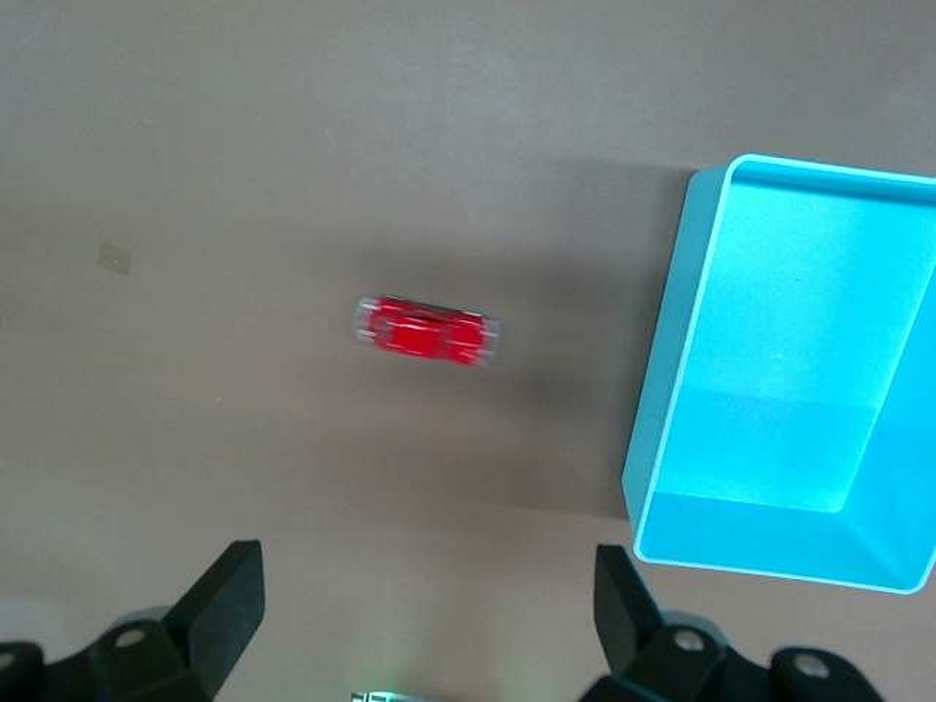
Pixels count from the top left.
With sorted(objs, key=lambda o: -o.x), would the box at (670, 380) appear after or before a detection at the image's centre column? Before
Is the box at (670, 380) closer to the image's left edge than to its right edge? No
